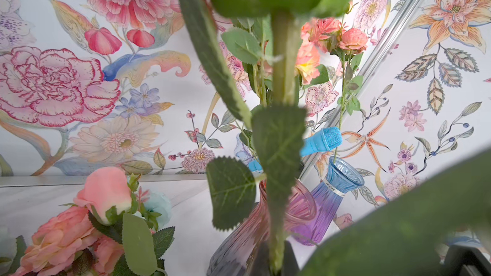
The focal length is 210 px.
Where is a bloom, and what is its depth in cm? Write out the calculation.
Position in the image: (50, 88)
Opposite edges: (46, 126), (50, 49)
Span in the image = sqrt((50 - 46)^2 + (126 - 49)^2) = 77 px
Actual span: about 12.2 cm
Depth = focal length * actual span / span in the image = 210 * 12.2 / 77 = 33.3 cm
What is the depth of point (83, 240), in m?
0.229
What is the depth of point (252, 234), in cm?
32.1
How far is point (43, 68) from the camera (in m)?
0.311
